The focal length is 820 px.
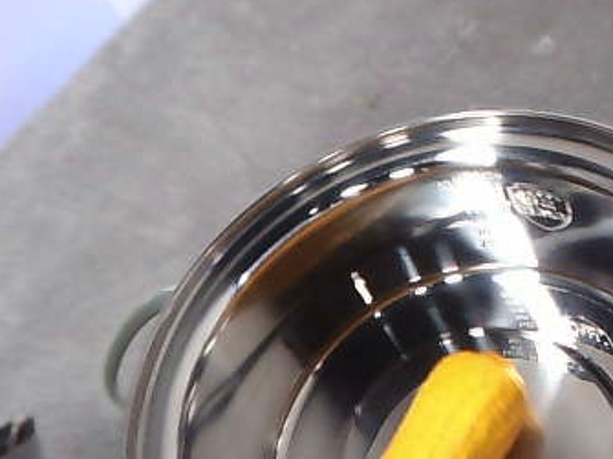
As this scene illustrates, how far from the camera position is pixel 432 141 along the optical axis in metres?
0.345

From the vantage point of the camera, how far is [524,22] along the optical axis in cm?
58.0

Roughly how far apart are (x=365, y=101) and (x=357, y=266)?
24.1 cm

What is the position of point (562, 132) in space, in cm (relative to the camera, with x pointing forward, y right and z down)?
(31.5, 9.8, -3.7)

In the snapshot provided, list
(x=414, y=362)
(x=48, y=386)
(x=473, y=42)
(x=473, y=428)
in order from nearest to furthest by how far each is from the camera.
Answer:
(x=473, y=428), (x=414, y=362), (x=48, y=386), (x=473, y=42)

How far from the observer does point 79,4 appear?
136.5 centimetres

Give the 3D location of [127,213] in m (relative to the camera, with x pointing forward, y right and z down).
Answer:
(0.632, -0.136, -0.012)

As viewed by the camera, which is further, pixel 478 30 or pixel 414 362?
pixel 478 30

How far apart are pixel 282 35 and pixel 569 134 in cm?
41.9

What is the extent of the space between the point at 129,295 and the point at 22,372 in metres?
0.089

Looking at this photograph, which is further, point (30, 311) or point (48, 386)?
point (30, 311)

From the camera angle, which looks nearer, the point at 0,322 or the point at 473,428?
the point at 473,428

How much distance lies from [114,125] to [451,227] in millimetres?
422

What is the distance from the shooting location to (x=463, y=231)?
0.370 m

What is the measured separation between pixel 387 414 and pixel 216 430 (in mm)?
92

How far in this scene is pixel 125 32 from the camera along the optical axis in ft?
2.652

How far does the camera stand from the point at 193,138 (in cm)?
65.8

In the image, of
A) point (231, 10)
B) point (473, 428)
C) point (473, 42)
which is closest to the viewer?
point (473, 428)

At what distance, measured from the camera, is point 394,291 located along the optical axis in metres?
0.399

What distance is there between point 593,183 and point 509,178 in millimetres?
37

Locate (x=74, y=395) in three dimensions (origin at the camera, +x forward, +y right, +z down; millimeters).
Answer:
(538, -151, 109)

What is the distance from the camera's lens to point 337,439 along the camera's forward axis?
1.287 feet

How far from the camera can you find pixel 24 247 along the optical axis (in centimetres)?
65.7
